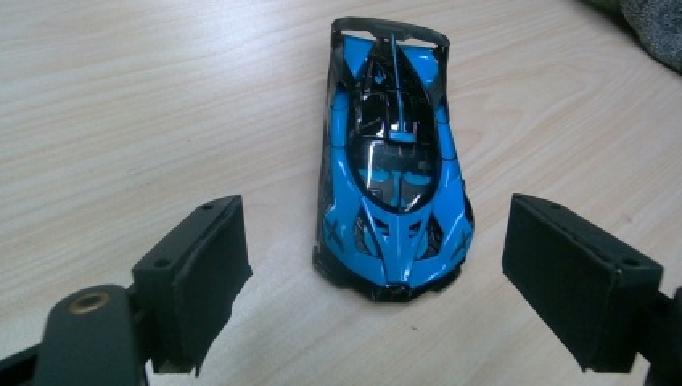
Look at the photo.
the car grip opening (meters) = 0.064
